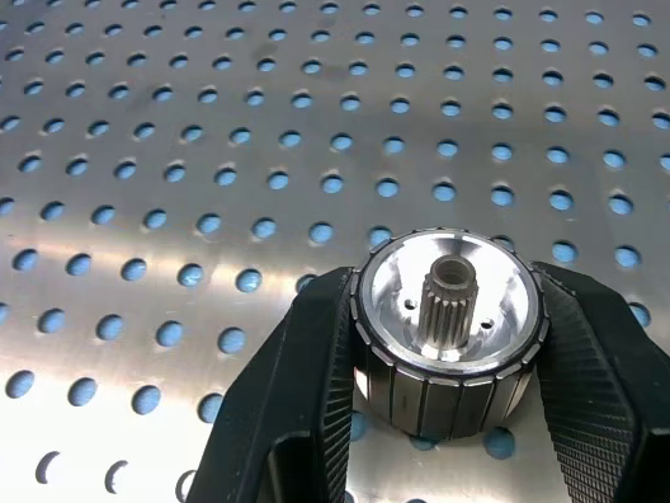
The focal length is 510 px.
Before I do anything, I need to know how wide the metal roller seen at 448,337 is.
0.033 metres
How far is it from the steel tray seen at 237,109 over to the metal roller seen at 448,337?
0.127 metres
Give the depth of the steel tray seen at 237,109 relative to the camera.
0.179 metres
